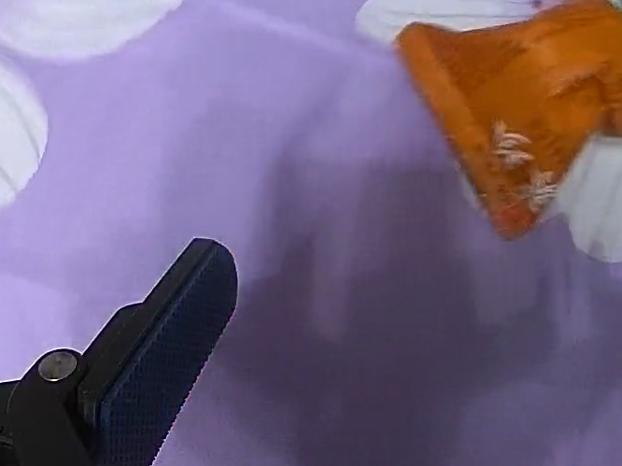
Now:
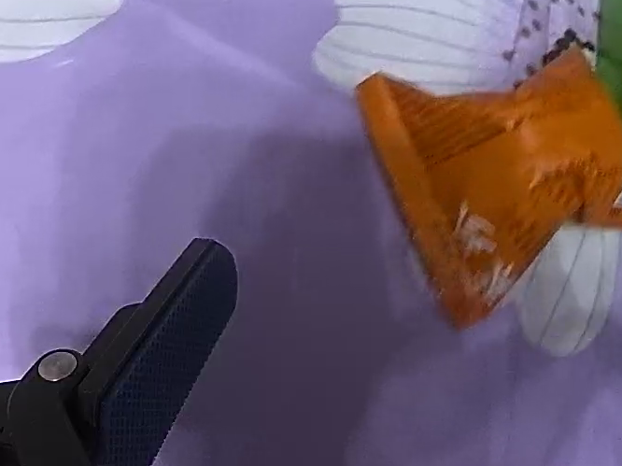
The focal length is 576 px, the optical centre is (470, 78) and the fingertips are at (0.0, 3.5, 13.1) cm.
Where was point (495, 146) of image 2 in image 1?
[518, 65]
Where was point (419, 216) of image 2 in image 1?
[464, 141]
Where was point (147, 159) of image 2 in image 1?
[215, 119]
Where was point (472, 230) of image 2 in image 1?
[509, 145]
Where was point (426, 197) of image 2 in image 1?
[468, 123]
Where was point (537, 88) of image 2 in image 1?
[552, 12]
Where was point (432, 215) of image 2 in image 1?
[475, 138]
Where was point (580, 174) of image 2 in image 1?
[601, 80]
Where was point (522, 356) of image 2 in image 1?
[574, 263]
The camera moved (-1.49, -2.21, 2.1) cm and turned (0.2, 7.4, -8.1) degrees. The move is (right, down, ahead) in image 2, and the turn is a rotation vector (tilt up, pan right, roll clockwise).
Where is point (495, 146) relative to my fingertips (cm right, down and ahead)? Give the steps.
Match in image 1: (518, 65)
Lens distortion: small
With the camera's turn undone = (518, 65) rotated by (-0.2, -7.4, 8.1) degrees = (445, 69)
Shift in y = 69 − 146 = -77 px
Pixels from centre = 69 − 78 = -9 px
Depth = (focal length × move down − pixels from centre × move ahead) / shift = (576 × (-2.21) − (-9) × 2.1) / (-77) = (-1272.96 − (-18.9)) / (-77) = -1254.06 / (-77) = 16.3 cm
Right of the camera = (x − centre x) × depth / focal length = (495 − 470) × 16.3 / 576 = 0.7 cm
Down from the camera = (y − centre y) × depth / focal length = (146 − 78) × 16.3 / 576 = 1.9 cm
Offset = (right, down, depth) − fingertips = (0.7, 1.9, 16.3) − (0.0, 3.5, 13.1) = (0.7, -1.6, 3.2) cm
Would the fingertips close on that exact spot? no
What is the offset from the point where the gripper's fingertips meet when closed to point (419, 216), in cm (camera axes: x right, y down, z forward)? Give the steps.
Match in image 1: (464, 141)
Lens distortion: small
With the camera's turn undone = (464, 141) rotated by (-0.2, -7.4, 8.1) degrees = (380, 137)
Shift in y = 137 − 216 = -79 px
Pixels from centre = 137 − 78 = 59 px
Depth = (focal length × move down − pixels from centre × move ahead) / shift = (576 × (-2.21) − 59 × 2.1) / (-79) = (-1272.96 − 123.9) / (-79) = -1396.86 / (-79) = 17.7 cm
Right of the camera = (x − centre x) × depth / focal length = (419 − 470) × 17.7 / 576 = -1.6 cm
Down from the camera = (y − centre y) × depth / focal length = (216 − 78) × 17.7 / 576 = 4.2 cm
Offset = (right, down, depth) − fingertips = (-1.6, 4.2, 17.7) − (0.0, 3.5, 13.1) = (-1.6, 0.7, 4.6) cm
Would the fingertips close on that exact spot? no
